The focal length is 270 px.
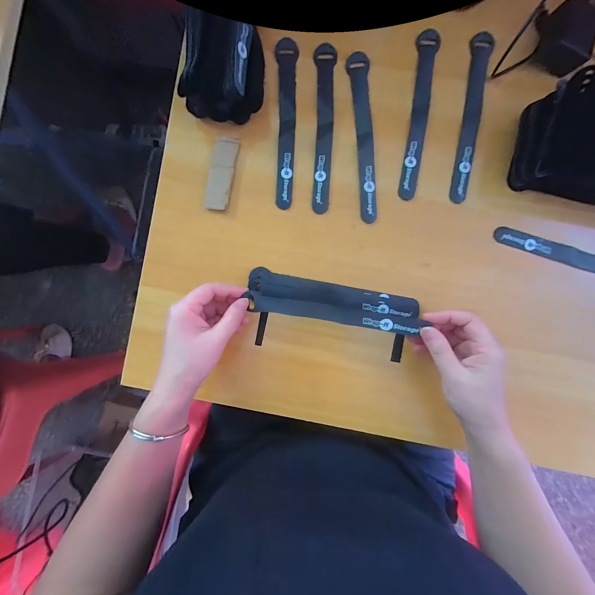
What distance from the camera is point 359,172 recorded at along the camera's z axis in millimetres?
323

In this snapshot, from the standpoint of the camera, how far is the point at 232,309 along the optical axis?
27.7 centimetres

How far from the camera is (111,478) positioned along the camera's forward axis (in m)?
0.240

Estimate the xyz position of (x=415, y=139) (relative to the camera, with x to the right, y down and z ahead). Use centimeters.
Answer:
(14.4, -19.3, 32.6)

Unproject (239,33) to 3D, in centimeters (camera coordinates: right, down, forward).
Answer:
(-6.2, -28.5, 28.8)

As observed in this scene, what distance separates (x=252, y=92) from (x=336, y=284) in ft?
0.776

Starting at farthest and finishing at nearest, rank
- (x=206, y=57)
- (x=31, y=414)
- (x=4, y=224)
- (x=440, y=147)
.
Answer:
(x=4, y=224) → (x=31, y=414) → (x=440, y=147) → (x=206, y=57)

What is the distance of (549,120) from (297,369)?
0.380 meters

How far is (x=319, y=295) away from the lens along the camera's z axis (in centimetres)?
31.1

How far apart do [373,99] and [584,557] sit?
61.84 inches

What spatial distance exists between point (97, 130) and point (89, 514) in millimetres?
1019

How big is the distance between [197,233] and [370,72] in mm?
297

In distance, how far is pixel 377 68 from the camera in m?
0.336

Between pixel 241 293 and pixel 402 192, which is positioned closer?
pixel 241 293

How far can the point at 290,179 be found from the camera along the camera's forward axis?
0.325 meters

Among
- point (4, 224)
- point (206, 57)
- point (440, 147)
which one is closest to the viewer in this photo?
point (206, 57)

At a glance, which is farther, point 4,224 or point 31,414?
point 4,224

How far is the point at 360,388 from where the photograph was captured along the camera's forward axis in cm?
31.7

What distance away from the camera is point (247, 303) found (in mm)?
290

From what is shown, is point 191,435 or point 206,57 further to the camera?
point 191,435

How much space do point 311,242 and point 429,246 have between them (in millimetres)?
139

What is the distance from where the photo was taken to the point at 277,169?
325mm

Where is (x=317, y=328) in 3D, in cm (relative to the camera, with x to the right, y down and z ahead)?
(2.5, 3.8, 32.7)
